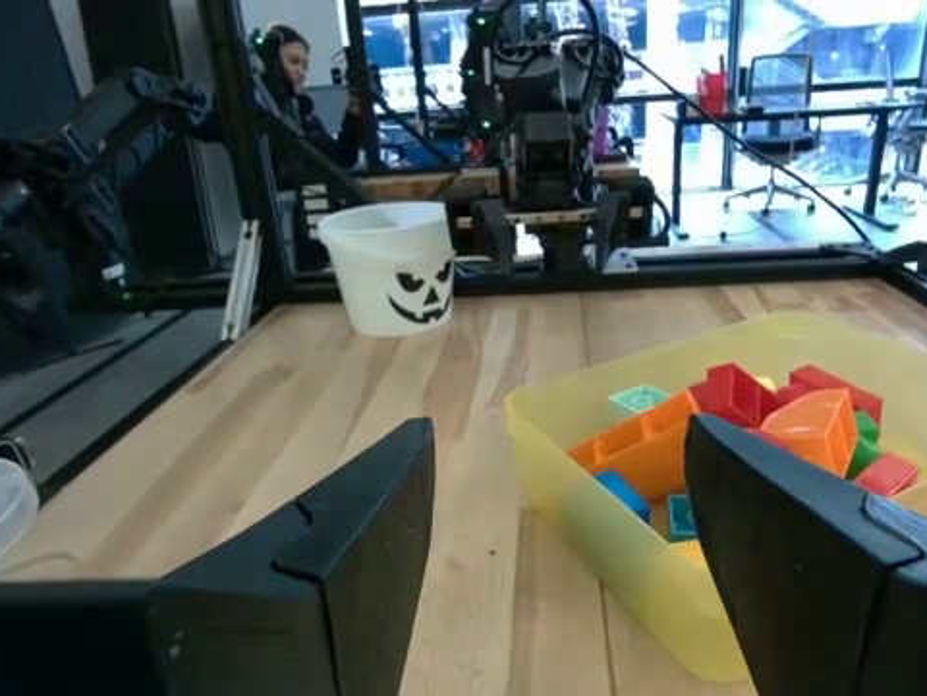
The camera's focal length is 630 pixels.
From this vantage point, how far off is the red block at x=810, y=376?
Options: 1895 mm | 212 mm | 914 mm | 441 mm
441 mm
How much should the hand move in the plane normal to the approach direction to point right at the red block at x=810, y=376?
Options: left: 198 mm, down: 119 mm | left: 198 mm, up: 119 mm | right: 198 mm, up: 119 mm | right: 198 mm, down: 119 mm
right: 198 mm, down: 119 mm
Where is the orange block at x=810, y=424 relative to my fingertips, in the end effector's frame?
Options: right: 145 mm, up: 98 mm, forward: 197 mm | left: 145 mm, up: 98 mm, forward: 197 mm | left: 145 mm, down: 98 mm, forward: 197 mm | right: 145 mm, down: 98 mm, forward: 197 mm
right: 145 mm, down: 98 mm, forward: 197 mm
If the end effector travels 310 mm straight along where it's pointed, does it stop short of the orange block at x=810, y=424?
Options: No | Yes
No
